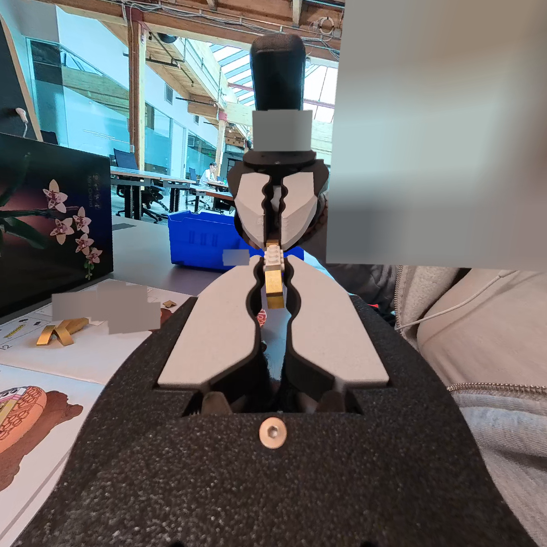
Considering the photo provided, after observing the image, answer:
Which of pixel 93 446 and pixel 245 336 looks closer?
pixel 93 446

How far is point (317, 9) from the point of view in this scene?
10.618 feet

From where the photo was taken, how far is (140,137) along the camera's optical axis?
394.7cm

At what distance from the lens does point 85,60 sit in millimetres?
3868

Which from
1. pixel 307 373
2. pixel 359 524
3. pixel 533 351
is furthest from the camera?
pixel 533 351

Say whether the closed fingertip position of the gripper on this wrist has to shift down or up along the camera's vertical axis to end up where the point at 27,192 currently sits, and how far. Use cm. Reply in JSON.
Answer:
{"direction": "up", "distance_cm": 8.0}

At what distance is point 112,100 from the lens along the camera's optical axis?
14.362ft

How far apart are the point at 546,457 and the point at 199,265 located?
49.5 centimetres

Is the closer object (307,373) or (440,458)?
(440,458)

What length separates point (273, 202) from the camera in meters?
0.234

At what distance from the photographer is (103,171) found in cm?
34.5

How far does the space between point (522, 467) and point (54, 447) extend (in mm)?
290

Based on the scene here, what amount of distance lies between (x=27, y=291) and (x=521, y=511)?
47.4 centimetres

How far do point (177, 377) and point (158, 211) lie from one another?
474.7 cm

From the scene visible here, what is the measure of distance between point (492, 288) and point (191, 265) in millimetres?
470

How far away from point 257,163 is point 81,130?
5756 mm

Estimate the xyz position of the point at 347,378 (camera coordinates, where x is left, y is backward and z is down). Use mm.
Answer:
(-21, -64, 29)

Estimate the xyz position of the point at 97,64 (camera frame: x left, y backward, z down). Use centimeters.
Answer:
(309.1, -403.2, -367.2)

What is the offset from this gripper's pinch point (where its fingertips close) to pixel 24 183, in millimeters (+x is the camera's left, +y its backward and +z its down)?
(270, -104, -88)

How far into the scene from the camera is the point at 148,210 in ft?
11.987

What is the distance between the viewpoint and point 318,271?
4.33 inches

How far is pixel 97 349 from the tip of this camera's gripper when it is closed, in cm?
22.5

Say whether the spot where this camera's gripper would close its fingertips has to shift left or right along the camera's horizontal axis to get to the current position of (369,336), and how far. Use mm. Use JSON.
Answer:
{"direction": "right", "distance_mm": 32}

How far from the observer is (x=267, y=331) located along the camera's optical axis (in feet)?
1.084

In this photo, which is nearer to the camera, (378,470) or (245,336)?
(378,470)

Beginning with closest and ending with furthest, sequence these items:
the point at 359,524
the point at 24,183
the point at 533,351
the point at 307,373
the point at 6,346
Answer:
the point at 359,524, the point at 307,373, the point at 533,351, the point at 6,346, the point at 24,183

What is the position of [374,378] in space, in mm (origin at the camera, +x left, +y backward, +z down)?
(-28, -64, 29)
